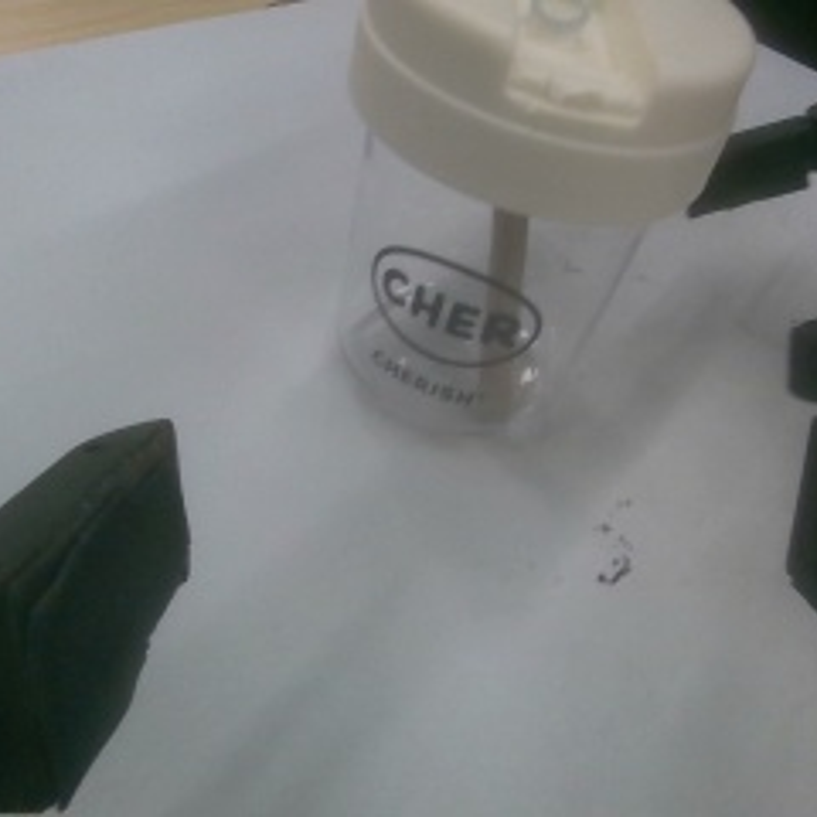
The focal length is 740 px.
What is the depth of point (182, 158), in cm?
28.2
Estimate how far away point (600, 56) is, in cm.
13.2
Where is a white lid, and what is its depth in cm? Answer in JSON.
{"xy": [549, 100], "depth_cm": 13.0}
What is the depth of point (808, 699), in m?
0.188
